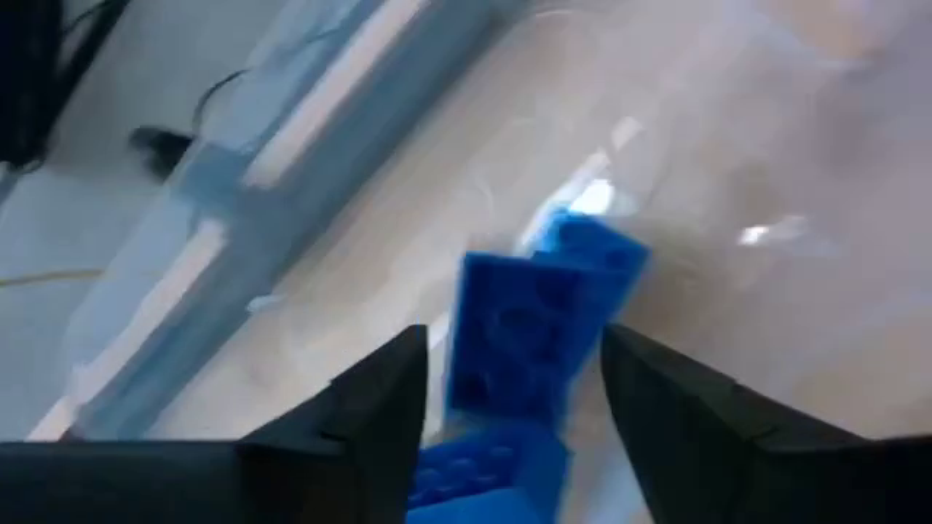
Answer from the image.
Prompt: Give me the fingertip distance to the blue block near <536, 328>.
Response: 0.7 cm.

